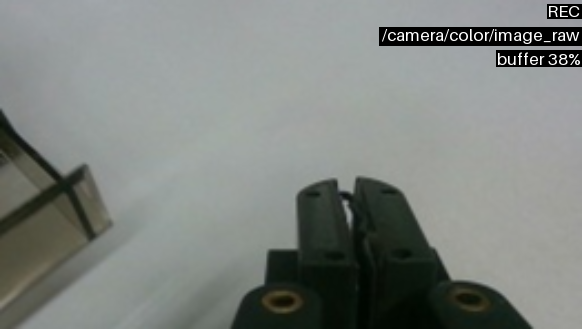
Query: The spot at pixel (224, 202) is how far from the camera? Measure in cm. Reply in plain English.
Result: 18.4 cm from the camera.
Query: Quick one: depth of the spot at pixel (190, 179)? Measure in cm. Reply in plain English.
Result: It's 19.0 cm away.
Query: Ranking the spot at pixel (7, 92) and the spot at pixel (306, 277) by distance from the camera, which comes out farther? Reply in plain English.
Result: The spot at pixel (7, 92), I'd say.
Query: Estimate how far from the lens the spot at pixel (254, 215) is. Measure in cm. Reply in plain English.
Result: Its depth is about 18.1 cm.
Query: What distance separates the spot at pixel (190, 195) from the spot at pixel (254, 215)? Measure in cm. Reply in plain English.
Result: Around 2.5 cm, point to point.
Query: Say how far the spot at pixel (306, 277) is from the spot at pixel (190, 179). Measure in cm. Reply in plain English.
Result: I get 11.9 cm.
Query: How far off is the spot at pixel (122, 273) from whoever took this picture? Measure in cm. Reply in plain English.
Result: It's roughly 16.5 cm from the lens.
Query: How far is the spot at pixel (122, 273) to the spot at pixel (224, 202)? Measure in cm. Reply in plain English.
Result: Looks like 4.4 cm.
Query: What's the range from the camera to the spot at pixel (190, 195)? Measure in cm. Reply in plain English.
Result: About 18.5 cm from the camera.
